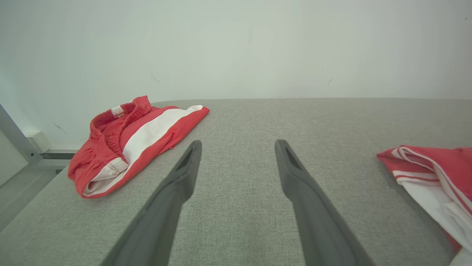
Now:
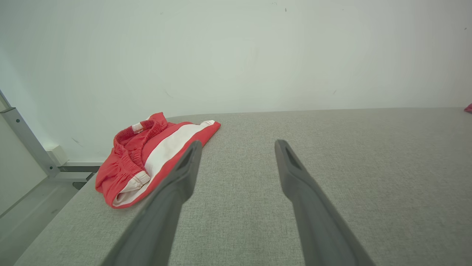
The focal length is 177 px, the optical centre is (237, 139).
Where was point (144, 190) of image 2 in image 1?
[121, 178]
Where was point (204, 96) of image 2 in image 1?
[194, 81]
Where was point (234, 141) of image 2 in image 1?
[223, 127]
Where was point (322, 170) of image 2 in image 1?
[316, 159]
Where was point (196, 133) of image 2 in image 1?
[181, 118]
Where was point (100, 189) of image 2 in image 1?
[73, 177]
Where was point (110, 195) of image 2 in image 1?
[80, 184]
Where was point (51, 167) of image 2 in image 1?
[32, 154]
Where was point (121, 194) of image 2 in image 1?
[93, 182]
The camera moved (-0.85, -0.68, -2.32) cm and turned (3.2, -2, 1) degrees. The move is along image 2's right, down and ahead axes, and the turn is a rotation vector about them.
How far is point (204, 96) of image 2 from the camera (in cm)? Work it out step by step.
Match in image 1: (194, 81)
Lens distortion: small
Corrected for the turn = (194, 81) rotated by (-3.2, 2, -1) degrees = (200, 93)
Parallax in x = 200 − 204 = -4 px, too small to triangulate
Depth ≈ 61.9 cm
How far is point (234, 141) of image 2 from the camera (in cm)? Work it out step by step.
Match in image 1: (223, 127)
Lens distortion: small
Corrected for the turn = (223, 127) rotated by (-3.2, 2, -1) degrees = (229, 137)
Parallax in x = 229 − 234 = -5 px, too small to triangulate
Depth ≈ 34.1 cm
